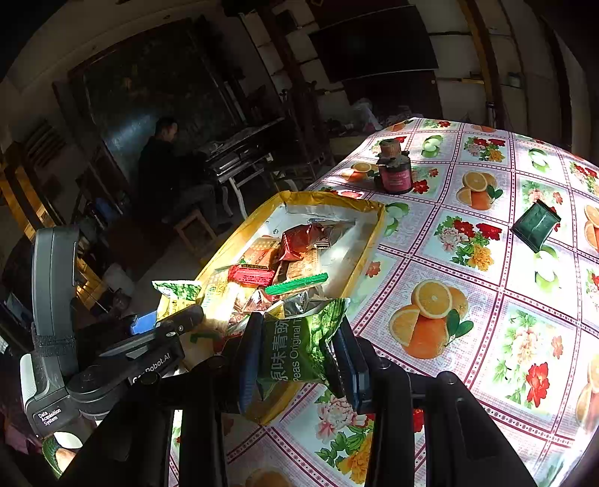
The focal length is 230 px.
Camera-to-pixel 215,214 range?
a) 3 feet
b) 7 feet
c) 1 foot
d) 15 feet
b
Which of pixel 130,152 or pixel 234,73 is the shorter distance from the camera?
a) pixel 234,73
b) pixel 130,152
b
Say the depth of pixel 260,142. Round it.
5 feet.
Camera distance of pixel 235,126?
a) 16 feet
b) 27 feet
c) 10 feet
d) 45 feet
c
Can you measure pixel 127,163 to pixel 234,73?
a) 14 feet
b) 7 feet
b
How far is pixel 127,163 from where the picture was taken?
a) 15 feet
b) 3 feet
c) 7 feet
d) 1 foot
c
